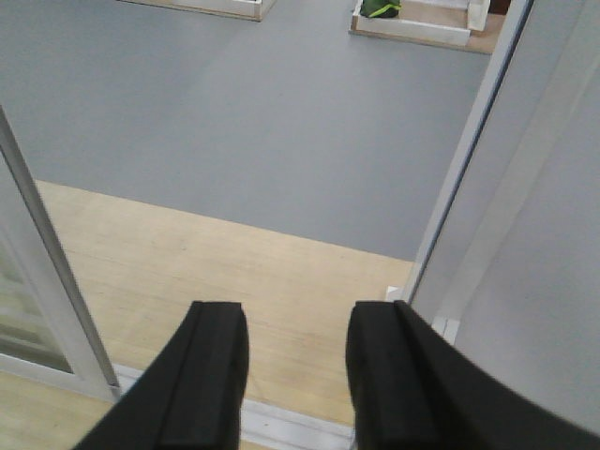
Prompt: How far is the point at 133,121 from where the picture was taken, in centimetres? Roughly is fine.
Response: About 179 cm

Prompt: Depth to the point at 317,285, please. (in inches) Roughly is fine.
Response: About 50 in

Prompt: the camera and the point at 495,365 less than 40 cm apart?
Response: No

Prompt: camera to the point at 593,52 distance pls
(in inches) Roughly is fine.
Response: About 13 in

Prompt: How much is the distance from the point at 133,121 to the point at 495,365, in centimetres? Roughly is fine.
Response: About 162 cm

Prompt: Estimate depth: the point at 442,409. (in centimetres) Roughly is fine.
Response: About 8 cm

